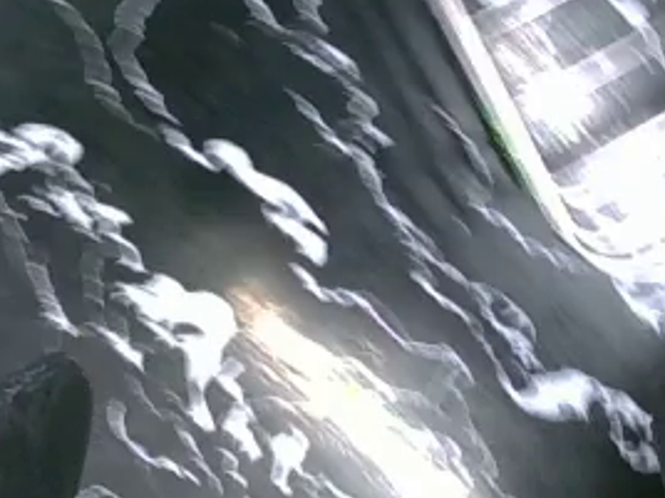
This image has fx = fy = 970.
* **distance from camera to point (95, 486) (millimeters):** 361
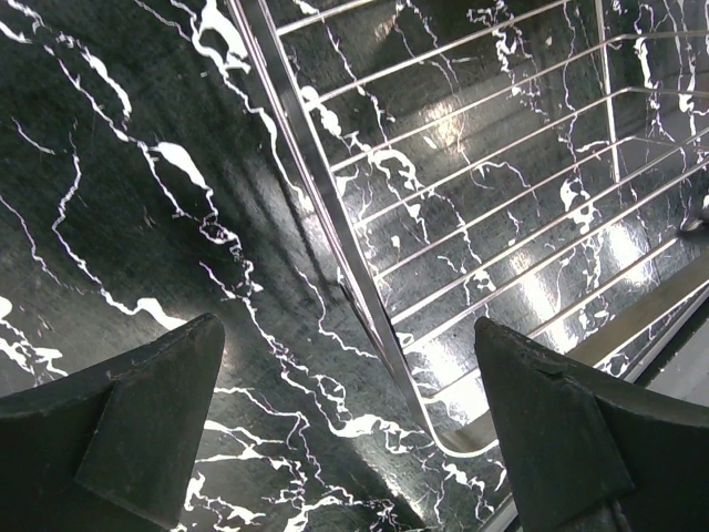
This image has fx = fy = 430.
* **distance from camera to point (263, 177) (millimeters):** 213
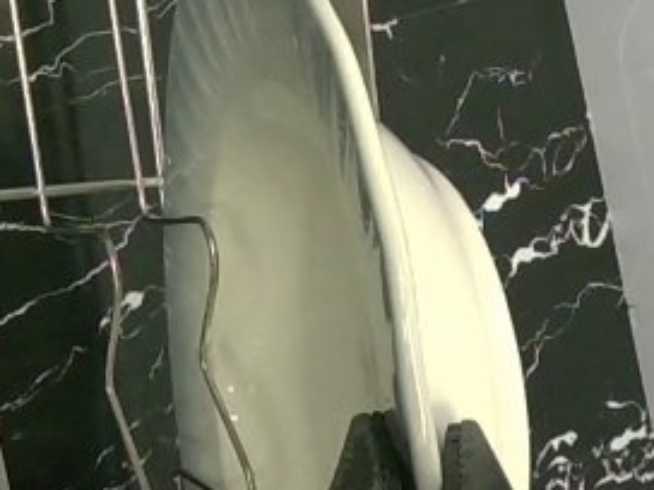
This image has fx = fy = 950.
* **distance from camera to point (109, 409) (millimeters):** 328
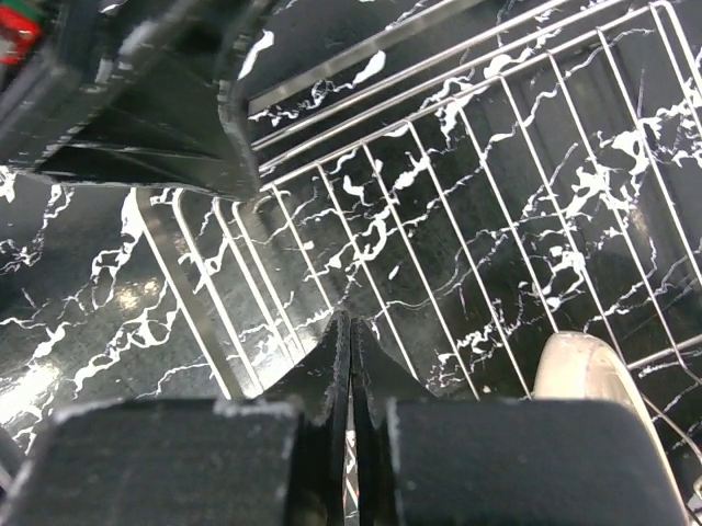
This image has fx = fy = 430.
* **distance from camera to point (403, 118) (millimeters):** 277
